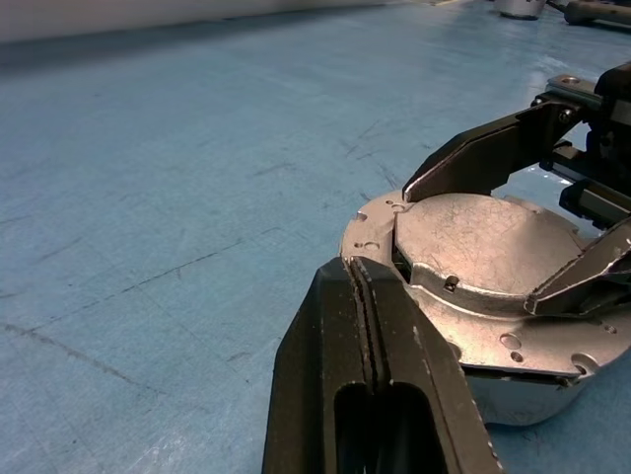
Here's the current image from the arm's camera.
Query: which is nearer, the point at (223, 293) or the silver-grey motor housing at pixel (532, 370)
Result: silver-grey motor housing at pixel (532, 370)
